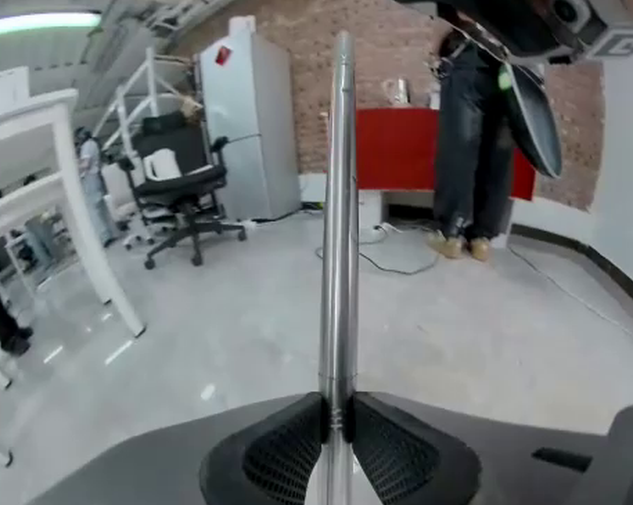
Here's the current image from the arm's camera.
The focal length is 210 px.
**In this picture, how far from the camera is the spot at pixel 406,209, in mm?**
1739

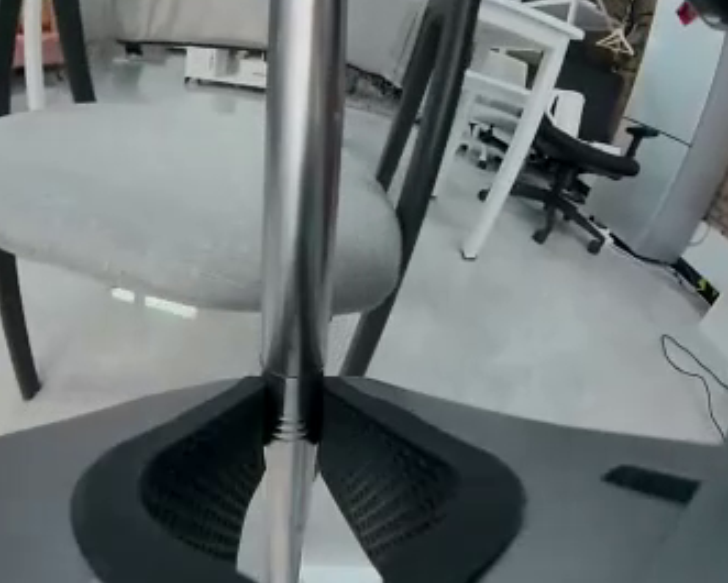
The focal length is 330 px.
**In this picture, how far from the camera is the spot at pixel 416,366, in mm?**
765

